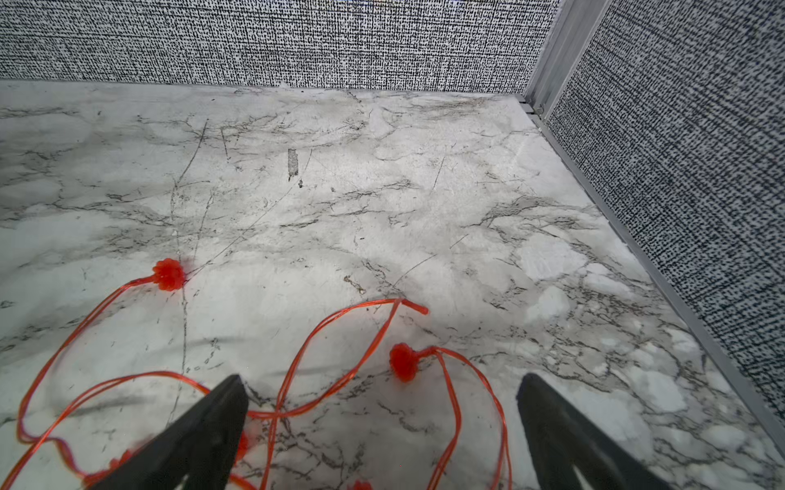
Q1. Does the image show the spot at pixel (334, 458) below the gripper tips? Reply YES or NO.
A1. YES.

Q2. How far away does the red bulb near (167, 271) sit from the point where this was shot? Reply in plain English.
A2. 17.9cm, roughly.

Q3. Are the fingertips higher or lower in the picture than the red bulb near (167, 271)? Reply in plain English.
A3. The fingertips are lower in the picture.

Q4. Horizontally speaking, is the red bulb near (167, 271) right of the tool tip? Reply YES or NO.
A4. NO

